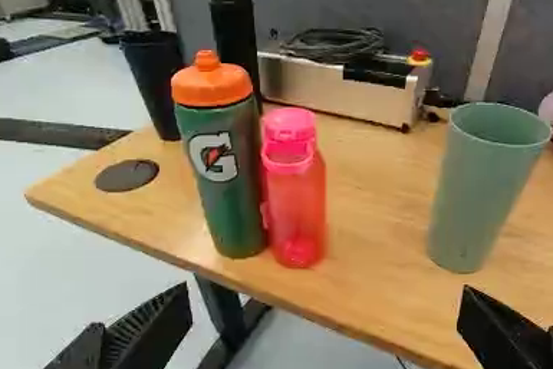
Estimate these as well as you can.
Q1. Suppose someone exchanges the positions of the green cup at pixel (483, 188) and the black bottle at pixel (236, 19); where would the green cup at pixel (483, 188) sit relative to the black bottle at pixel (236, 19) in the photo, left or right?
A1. left

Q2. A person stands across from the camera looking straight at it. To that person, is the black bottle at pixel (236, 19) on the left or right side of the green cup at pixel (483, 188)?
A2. right

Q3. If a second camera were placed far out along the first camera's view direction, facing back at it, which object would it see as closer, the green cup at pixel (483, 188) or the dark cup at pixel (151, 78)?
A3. the dark cup

